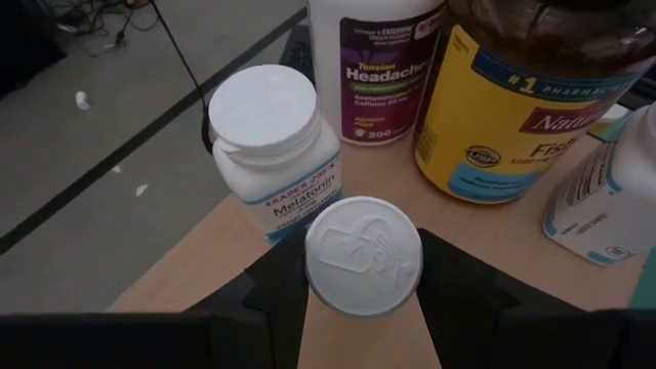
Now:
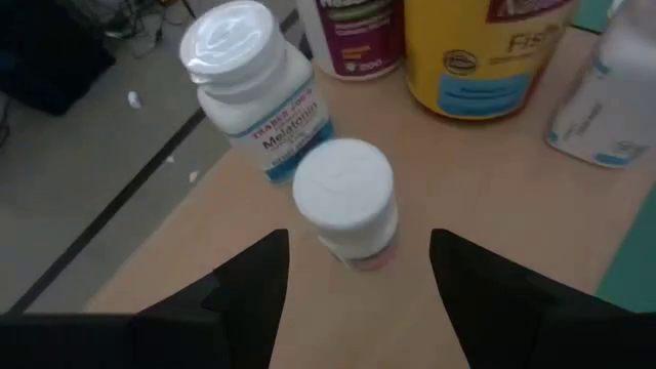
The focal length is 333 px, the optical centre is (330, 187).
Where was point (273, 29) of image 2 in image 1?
[314, 109]
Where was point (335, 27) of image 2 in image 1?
[354, 97]
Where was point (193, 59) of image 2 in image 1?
[224, 128]
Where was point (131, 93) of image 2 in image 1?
[80, 94]
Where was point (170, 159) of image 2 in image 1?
[117, 169]
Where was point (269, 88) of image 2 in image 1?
[296, 165]
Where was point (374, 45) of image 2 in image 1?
[388, 118]
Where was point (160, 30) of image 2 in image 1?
[122, 32]
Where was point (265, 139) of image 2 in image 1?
[277, 207]
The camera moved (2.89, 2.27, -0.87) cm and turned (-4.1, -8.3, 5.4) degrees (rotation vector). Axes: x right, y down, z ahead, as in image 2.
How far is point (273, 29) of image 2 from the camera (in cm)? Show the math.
In image 1: (314, 109)
Lens distortion: small
Corrected for the turn = (314, 109) rotated by (4.1, 8.3, -5.4) degrees = (354, 83)
Disparity in x = 354 - 273 = 81 px
Pixels from centre = 354 - 330 = 24 px
Depth = (focal length * move right - pixels from centre * move ahead) / disparity = (333 * 2.89 - 24 * (-0.87)) / 81 = (962.37 - (-20.88)) / 81 = 983.25 / 81 = 12.1 cm
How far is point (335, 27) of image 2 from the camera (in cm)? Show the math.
In image 1: (354, 97)
Lens distortion: small
Corrected for the turn = (354, 97) rotated by (4.1, 8.3, -5.4) degrees = (394, 65)
Disparity in x = 394 - 335 = 59 px
Pixels from centre = 394 - 330 = 64 px
Depth = (focal length * move right - pixels from centre * move ahead) / disparity = (333 * 2.89 - 64 * (-0.87)) / 59 = (962.37 - (-55.68)) / 59 = 1018.05 / 59 = 17.3 cm
